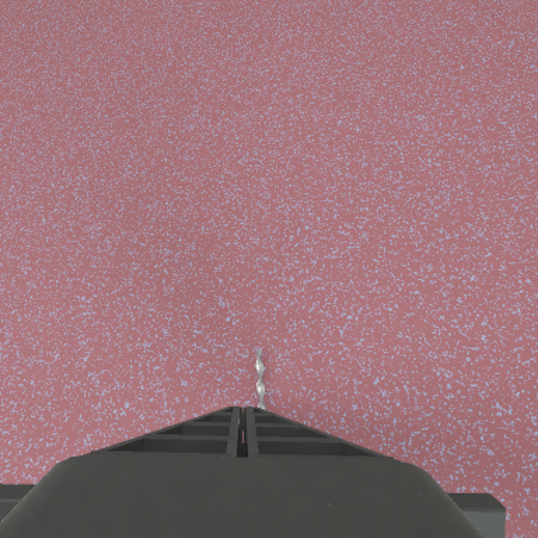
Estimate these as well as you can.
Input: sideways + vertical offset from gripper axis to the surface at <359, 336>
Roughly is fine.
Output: right 52 mm, then up 28 mm
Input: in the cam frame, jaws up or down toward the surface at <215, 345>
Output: up
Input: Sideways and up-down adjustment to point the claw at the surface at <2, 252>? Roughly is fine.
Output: left 148 mm, then up 66 mm
